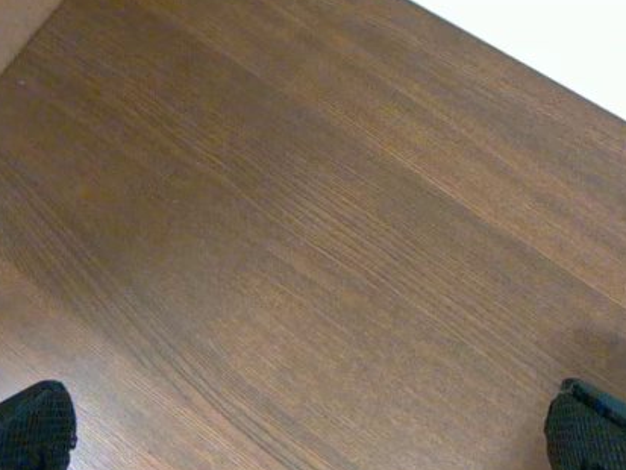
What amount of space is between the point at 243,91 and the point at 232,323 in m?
0.220

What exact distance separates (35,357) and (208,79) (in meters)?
0.301

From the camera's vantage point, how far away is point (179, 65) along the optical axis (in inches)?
19.09

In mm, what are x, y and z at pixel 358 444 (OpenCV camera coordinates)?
(38, 173, 405)

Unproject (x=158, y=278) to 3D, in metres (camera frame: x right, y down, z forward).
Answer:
(-0.139, 0.039, 0.445)

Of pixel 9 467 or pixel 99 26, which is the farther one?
pixel 99 26

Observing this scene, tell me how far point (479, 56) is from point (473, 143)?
0.088 meters

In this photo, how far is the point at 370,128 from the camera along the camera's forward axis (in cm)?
45.7

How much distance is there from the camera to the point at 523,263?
42.3 cm

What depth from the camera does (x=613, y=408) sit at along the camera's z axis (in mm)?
77

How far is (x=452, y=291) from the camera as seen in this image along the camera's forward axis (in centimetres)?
42.3

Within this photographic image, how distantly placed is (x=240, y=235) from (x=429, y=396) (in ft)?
0.702

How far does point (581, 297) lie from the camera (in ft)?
1.356

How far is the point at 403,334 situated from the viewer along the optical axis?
0.419 m

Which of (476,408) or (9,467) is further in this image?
(476,408)

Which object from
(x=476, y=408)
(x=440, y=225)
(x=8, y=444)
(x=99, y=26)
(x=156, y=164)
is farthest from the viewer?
(x=99, y=26)

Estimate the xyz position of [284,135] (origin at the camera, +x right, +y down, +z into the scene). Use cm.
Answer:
(-2.7, -9.3, 46.2)

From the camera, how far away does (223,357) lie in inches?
16.82

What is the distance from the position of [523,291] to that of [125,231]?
0.359m

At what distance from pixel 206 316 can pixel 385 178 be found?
201 mm

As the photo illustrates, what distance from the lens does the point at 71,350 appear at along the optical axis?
438 mm

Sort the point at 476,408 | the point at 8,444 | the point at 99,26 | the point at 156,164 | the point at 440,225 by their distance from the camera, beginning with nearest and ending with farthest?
the point at 8,444 → the point at 476,408 → the point at 440,225 → the point at 156,164 → the point at 99,26
